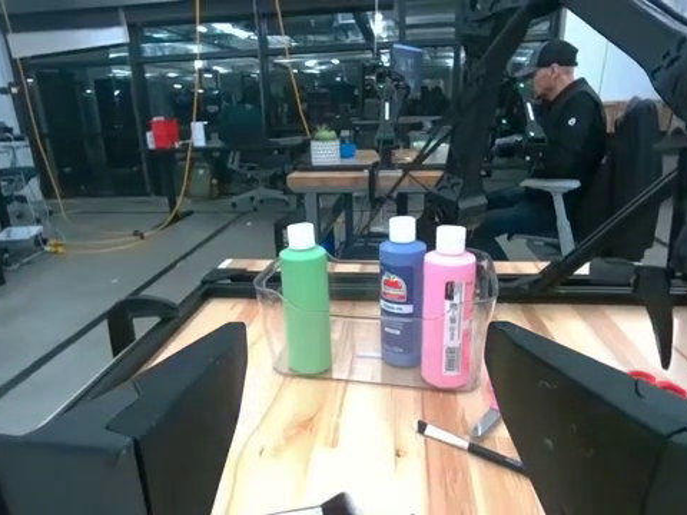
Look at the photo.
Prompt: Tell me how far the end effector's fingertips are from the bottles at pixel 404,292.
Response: 382 mm

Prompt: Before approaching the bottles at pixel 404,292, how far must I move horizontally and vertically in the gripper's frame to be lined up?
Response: right 63 mm, down 140 mm

